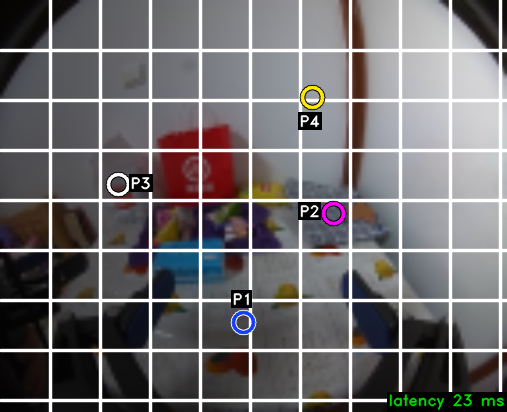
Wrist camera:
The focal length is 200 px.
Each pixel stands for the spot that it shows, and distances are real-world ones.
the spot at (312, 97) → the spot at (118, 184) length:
72.4 centimeters.
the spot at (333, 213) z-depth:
58.9 centimeters.
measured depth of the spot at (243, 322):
30.9 centimeters.
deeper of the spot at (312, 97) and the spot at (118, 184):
The spot at (312, 97).
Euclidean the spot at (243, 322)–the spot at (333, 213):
43.4 centimeters.
